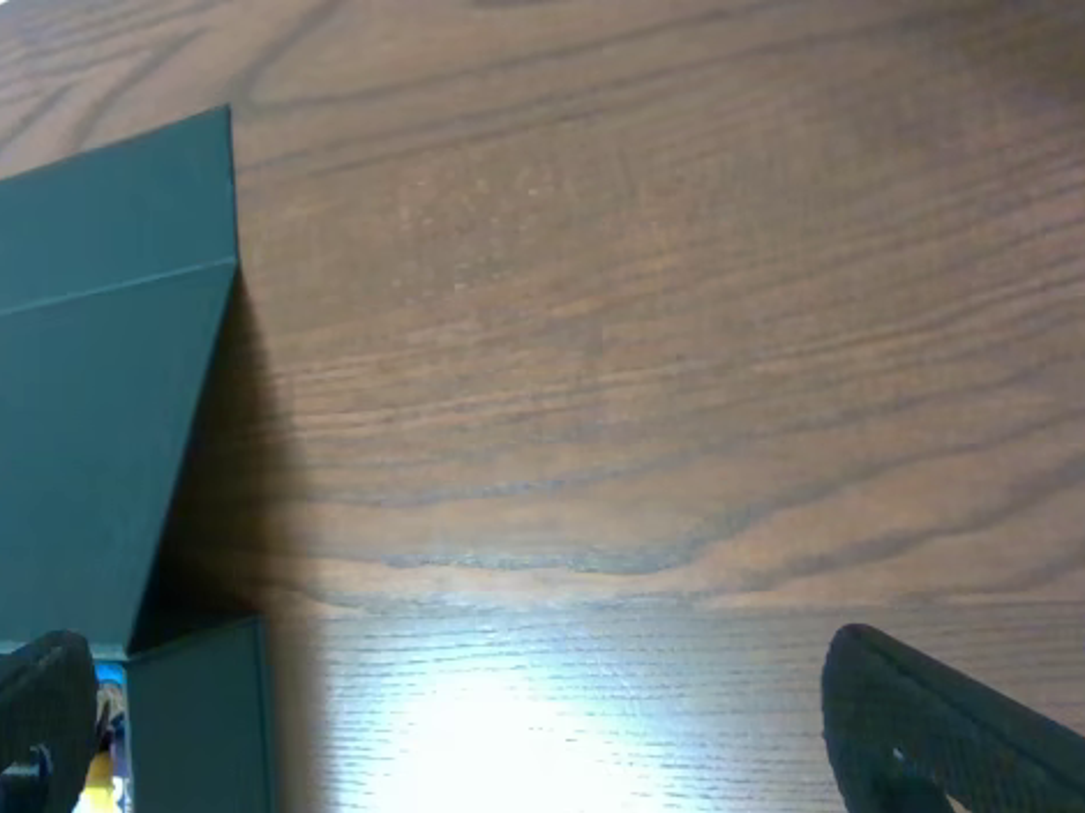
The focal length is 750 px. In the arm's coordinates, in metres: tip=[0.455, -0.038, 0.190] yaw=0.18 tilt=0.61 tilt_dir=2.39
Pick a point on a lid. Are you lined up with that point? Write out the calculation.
Lid: at (5, 553)
Spot straight below the gripper: (658, 532)
Offset right in the image ≈ -0.267 m
Offset up in the image ≈ -0.016 m
Image right, in the arm's axes = (cos(yaw), sin(yaw)) = (cos(0.18), sin(0.18)) = (0.984, 0.179)
Image up, in the arm's axes = (-sin(yaw), cos(yaw)) = (-0.179, 0.984)
Move = offset right * image right + offset up * image up = -0.267 * (0.984, 0.179) + (-0.016) * (-0.179, 0.984) = (-0.260, -0.064) m
Target = tip + move = (0.455, -0.038) + (-0.260, -0.064) = (0.195, -0.102) m
Distance to move = sqrt((-0.260)^2 + (-0.064)^2) = 0.268 m
Lined up (within 0.02 m)? 0.268 >= 0.02, so no
